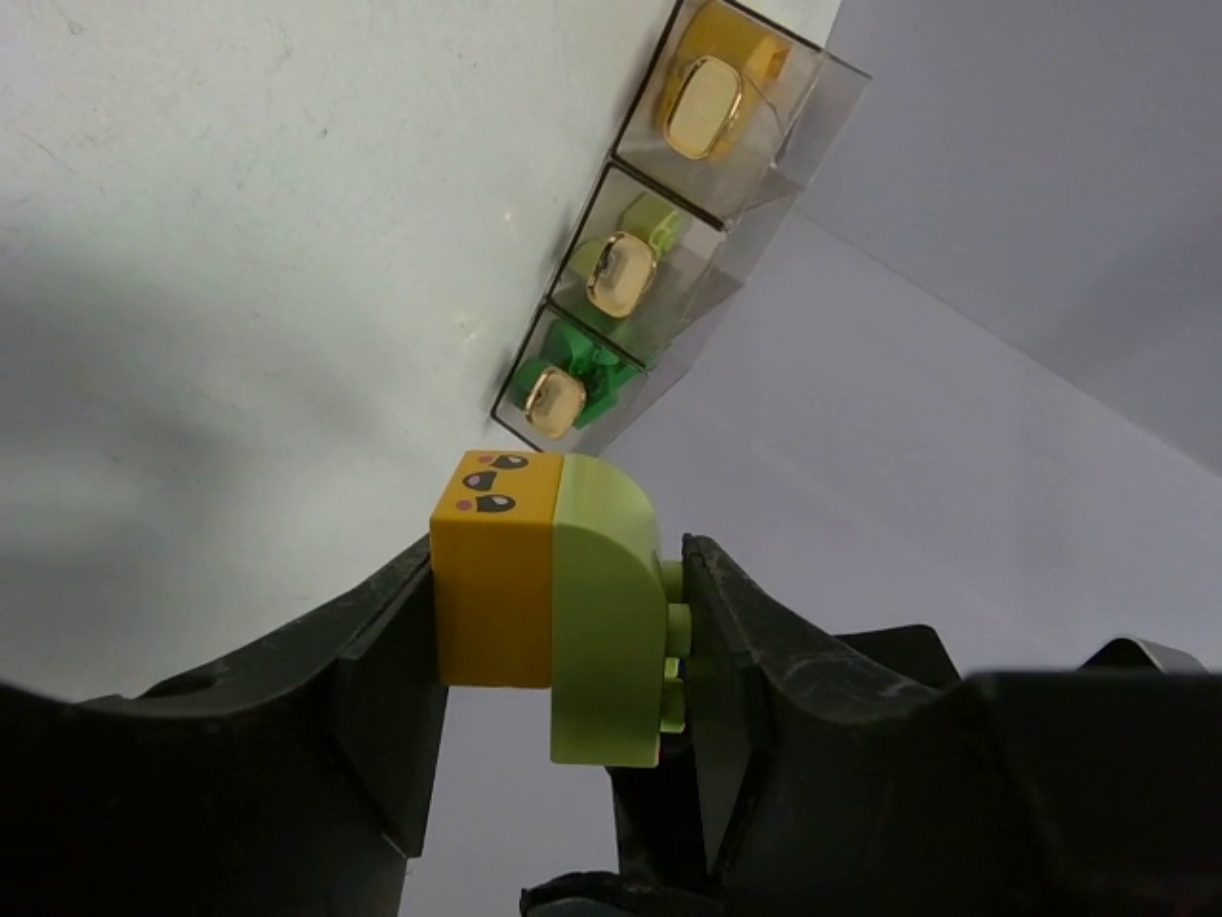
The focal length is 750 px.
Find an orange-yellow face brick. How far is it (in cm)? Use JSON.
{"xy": [489, 526], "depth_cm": 11.9}
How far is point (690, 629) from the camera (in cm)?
12.6
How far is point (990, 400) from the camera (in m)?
0.776
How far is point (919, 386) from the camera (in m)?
0.780
